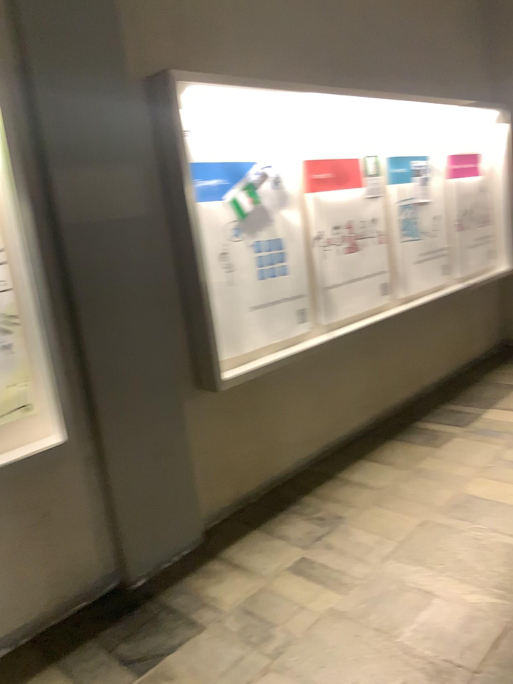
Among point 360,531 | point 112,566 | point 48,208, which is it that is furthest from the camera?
point 360,531

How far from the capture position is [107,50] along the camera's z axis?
238 cm

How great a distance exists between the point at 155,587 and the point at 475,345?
326 cm

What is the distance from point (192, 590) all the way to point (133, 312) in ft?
4.03

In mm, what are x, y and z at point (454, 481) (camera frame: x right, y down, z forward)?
(1077, 793, 3092)

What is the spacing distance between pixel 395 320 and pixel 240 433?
1.53 metres

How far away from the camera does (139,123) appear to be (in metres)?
2.44

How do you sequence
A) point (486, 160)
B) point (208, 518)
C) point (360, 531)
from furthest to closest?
point (486, 160) > point (208, 518) > point (360, 531)

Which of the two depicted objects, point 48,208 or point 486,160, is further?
point 486,160

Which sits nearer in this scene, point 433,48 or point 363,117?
point 363,117

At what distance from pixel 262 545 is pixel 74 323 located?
1363 millimetres

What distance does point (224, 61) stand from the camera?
2930 mm

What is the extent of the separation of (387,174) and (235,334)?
159cm

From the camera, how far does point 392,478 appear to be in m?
3.22

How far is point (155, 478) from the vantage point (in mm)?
2643

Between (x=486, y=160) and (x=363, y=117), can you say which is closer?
(x=363, y=117)

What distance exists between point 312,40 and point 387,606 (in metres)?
3.18

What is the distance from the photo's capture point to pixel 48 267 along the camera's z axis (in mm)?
2244

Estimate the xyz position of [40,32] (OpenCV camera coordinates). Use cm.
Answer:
(-77, -108, 205)

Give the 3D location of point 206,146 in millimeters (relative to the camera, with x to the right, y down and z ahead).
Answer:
(-247, -935, 2848)

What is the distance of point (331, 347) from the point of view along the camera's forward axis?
356 centimetres

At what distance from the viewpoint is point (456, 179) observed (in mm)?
4277

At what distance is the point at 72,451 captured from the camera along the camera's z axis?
2.35 m
